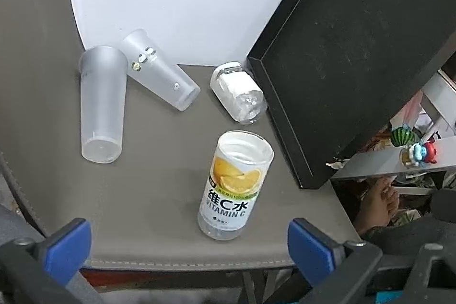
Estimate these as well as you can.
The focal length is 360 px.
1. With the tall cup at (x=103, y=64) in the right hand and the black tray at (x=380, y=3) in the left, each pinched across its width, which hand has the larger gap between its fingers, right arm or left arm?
Left arm.
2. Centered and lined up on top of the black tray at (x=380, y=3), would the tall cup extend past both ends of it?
No.
